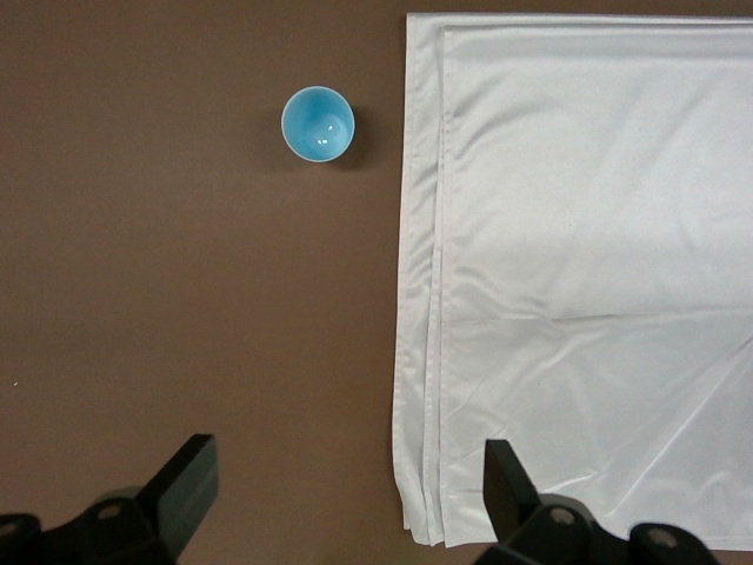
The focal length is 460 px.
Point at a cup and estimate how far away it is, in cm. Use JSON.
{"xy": [318, 125], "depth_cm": 54.3}
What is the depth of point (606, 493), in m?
0.628
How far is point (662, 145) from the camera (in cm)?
55.7
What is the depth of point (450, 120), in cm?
55.1
